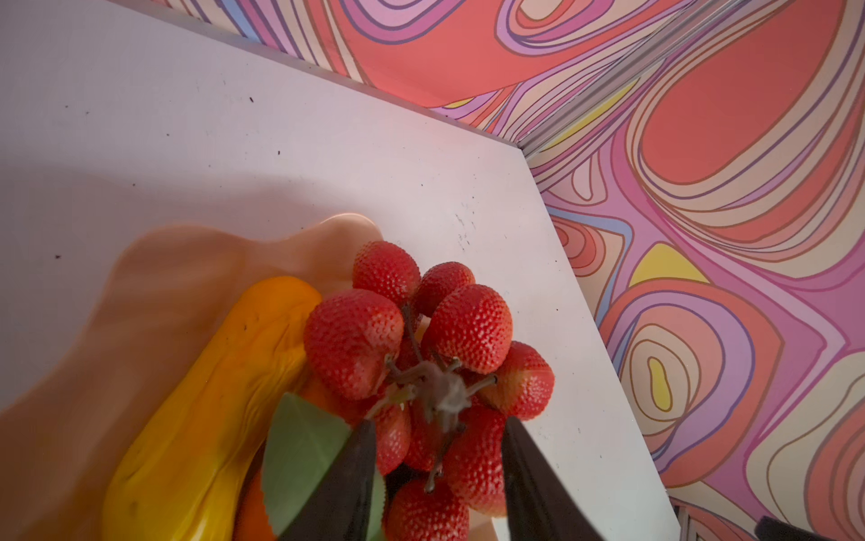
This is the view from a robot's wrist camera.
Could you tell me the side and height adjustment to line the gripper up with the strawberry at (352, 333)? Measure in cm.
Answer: 3.0 centimeters left and 1.5 centimeters up
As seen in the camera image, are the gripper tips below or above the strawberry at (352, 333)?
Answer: below
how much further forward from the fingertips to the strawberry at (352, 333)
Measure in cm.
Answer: around 3.1 centimeters
